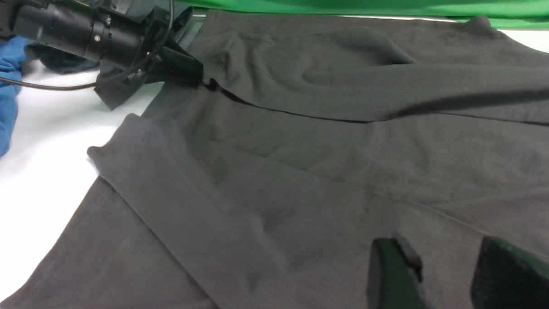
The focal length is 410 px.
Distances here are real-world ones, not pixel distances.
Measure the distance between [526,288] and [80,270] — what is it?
1.399ft

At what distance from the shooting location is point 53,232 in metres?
0.46

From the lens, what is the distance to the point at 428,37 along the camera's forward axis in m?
0.53

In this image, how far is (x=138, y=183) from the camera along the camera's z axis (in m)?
0.47

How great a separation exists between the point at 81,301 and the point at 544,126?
0.49 meters

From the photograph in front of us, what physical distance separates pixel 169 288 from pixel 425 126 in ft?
1.01

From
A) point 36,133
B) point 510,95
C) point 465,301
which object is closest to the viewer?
point 465,301

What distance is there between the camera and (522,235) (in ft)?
1.18

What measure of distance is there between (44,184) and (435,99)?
47.0 centimetres

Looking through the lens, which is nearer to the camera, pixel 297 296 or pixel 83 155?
pixel 297 296

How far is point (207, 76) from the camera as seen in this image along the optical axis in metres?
0.56

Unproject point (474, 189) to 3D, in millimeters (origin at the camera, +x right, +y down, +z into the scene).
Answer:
(189, 33, 392)

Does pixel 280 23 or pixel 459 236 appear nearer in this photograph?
pixel 459 236

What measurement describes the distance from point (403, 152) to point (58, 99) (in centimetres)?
48.0

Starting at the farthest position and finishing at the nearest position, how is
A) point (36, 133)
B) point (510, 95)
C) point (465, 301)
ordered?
point (36, 133)
point (510, 95)
point (465, 301)

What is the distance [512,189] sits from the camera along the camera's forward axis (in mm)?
385

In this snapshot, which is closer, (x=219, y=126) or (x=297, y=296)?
(x=297, y=296)

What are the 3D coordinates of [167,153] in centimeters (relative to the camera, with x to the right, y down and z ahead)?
(-12.5, -0.1, 48.5)

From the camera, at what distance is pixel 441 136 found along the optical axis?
1.421 ft

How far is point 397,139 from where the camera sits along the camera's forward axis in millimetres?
441

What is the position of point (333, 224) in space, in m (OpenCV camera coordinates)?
(0.056, 0.067, 0.396)

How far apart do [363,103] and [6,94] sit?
0.51 m

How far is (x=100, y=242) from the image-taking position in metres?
0.44
